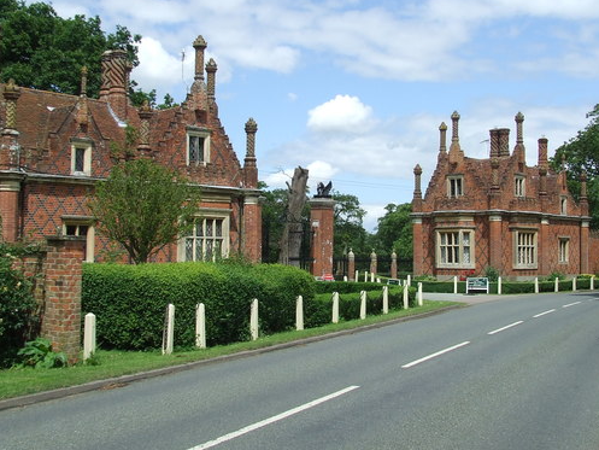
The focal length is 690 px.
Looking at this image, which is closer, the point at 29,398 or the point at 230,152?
the point at 29,398

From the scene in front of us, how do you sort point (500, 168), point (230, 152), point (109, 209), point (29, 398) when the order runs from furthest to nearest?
1. point (500, 168)
2. point (230, 152)
3. point (109, 209)
4. point (29, 398)

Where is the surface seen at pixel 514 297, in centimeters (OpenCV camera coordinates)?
(1138, 384, 3662)

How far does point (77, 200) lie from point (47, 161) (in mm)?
1843

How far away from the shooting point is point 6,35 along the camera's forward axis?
137 feet

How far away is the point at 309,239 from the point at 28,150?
12491mm

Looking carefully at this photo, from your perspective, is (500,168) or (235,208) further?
(500,168)

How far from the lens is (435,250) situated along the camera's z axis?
46.3m

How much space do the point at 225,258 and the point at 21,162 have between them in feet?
30.5

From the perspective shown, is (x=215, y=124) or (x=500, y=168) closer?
(x=215, y=124)

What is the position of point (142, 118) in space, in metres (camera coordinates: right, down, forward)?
(-6.35, -4.30, 28.05)

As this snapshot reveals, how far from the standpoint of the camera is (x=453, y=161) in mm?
46145

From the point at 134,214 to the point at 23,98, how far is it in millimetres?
13185

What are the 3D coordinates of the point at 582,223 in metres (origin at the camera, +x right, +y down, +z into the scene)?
(21.57, -0.09, 52.45)

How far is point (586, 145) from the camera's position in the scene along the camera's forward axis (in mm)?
74936

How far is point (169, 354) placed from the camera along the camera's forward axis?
1449 centimetres

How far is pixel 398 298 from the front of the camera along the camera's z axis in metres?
27.2

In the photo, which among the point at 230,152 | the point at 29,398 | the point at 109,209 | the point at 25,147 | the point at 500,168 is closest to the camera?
the point at 29,398

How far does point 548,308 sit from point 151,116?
709 inches

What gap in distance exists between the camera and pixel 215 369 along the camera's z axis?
503 inches

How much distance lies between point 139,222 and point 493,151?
33892 mm

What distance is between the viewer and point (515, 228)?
45.4 m

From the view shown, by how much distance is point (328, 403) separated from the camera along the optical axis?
31.3 feet
